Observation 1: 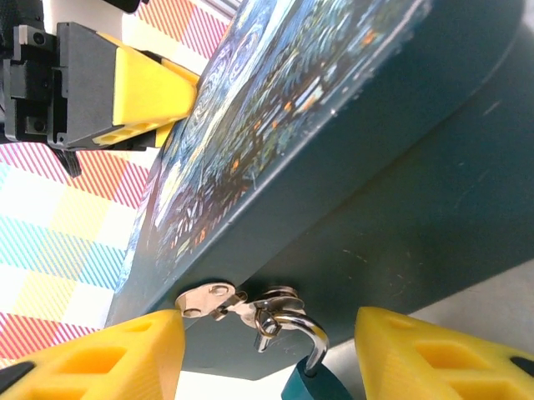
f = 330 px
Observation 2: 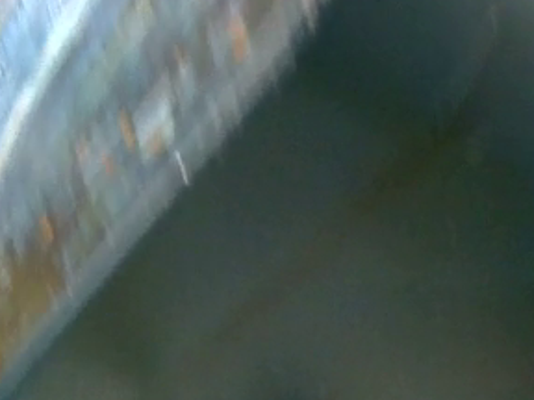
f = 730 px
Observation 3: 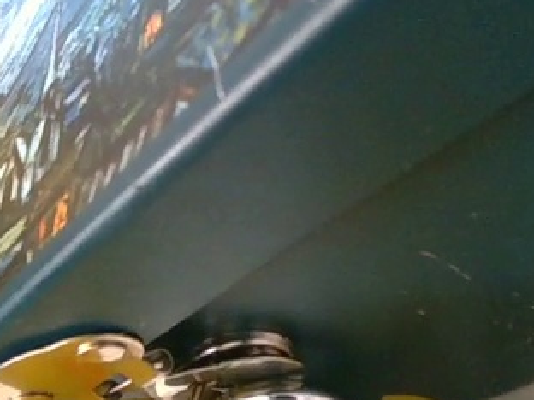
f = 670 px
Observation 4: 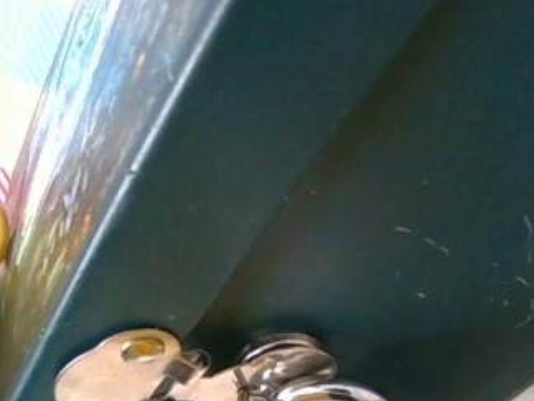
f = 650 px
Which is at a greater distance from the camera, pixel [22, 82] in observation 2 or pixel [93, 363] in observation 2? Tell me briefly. Pixel [22, 82] in observation 2, it's more distant.
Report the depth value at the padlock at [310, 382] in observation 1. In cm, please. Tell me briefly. 10.8 cm.
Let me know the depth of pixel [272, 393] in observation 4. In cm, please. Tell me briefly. 9.0 cm or so.
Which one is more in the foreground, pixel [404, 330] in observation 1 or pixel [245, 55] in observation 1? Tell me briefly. Pixel [404, 330] in observation 1, I think.
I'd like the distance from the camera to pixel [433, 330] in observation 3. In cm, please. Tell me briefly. The depth is 8.3 cm.
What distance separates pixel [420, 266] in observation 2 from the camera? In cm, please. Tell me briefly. 7.1 cm.
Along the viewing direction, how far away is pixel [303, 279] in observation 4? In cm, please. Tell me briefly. About 8.3 cm from the camera.
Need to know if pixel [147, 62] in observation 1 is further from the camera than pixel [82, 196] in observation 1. no
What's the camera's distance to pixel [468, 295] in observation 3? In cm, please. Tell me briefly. I'd say 7.6 cm.
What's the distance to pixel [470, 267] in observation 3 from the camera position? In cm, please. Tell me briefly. 7.1 cm.
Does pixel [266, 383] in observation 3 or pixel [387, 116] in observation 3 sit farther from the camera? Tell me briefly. The farther one is pixel [266, 383] in observation 3.
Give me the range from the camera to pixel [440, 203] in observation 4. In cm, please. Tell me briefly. The depth is 7.5 cm.
